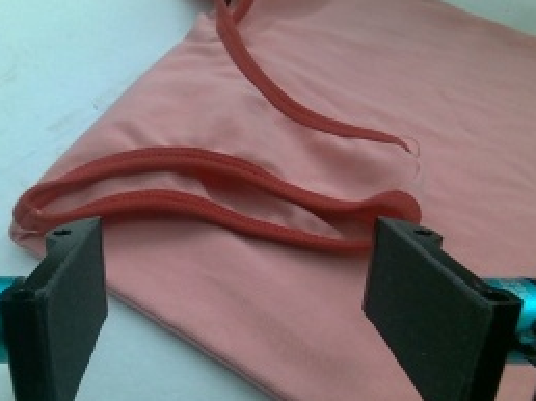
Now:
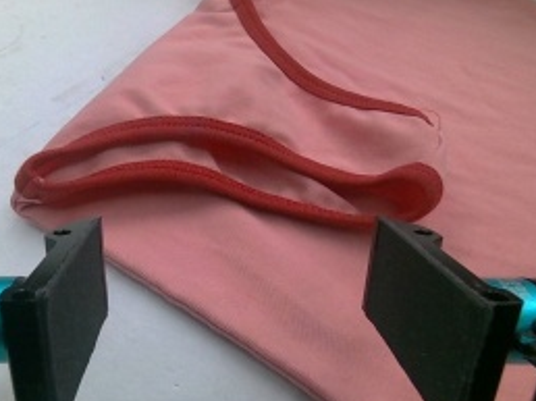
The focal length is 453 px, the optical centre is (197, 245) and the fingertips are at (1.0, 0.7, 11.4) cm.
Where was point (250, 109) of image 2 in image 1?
[237, 138]
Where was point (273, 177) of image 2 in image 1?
[261, 205]
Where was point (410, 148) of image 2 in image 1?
[390, 175]
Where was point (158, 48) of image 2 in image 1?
[149, 79]
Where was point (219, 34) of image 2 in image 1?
[206, 64]
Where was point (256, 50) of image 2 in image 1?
[242, 80]
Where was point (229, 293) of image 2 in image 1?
[220, 318]
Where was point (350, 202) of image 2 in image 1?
[334, 227]
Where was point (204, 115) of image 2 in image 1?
[194, 145]
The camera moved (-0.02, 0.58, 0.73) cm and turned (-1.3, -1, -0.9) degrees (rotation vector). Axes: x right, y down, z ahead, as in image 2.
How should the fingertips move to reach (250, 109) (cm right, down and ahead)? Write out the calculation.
In image 1: (237, 138)
Lens distortion: small
Without the rotation = (237, 138) rotated by (1.3, 1, 0.9) degrees = (247, 128)
Disparity in y = 128 - 109 = 19 px
Pixels from centre = 128 - 245 = -117 px
Depth = (focal length * move down - pixels from centre * move ahead) / disparity = (453 * 0.58 - (-117) * 0.73) / 19 = (262.74 - (-85.41)) / 19 = 348.15 / 19 = 18.3 cm
Right of the camera = (x - centre x) * depth / focal length = (250 - 197) * 18.3 / 453 = 2.1 cm
Down from the camera = (y - centre y) * depth / focal length = (109 - 245) * 18.3 / 453 = -5.5 cm
Offset = (right, down, depth) - fingertips = (2.1, -5.5, 18.3) - (1.0, 0.7, 11.4) = (1.1, -6.2, 6.9) cm
Between the fingers? no
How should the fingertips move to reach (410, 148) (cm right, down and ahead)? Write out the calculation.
In image 1: (390, 175)
Lens distortion: small
Without the rotation = (390, 175) rotated by (1.3, 1, 0.9) degrees = (401, 167)
Disparity in y = 167 - 148 = 19 px
Pixels from centre = 167 - 245 = -78 px
Depth = (focal length * move down - pixels from centre * move ahead) / disparity = (453 * 0.58 - (-78) * 0.73) / 19 = (262.74 - (-56.94)) / 19 = 319.68 / 19 = 16.8 cm
Right of the camera = (x - centre x) * depth / focal length = (410 - 197) * 16.8 / 453 = 7.9 cm
Down from the camera = (y - centre y) * depth / focal length = (148 - 245) * 16.8 / 453 = -3.6 cm
Offset = (right, down, depth) - fingertips = (7.9, -3.6, 16.8) - (1.0, 0.7, 11.4) = (6.9, -4.3, 5.4) cm
Between the fingers? no
